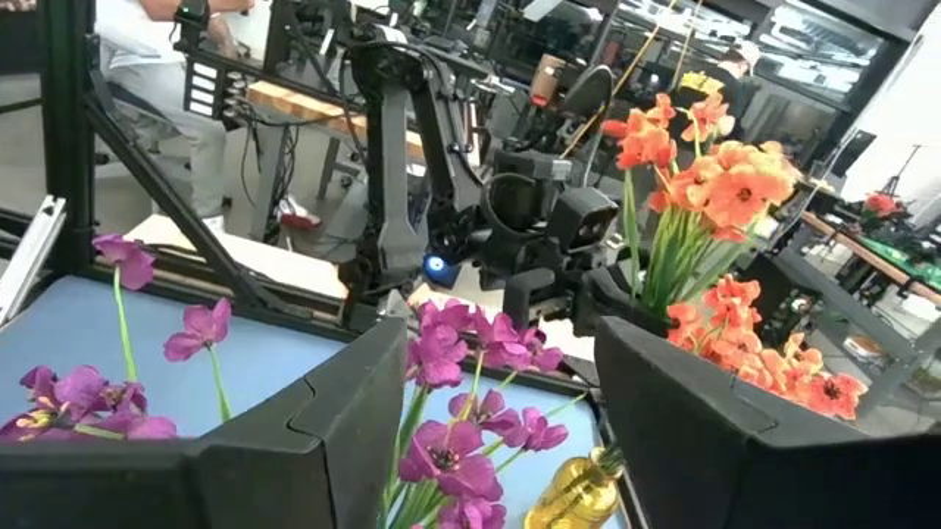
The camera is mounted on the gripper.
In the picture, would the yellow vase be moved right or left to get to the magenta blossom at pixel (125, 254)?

left

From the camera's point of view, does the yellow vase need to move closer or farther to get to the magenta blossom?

closer

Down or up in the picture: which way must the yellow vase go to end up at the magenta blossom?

up

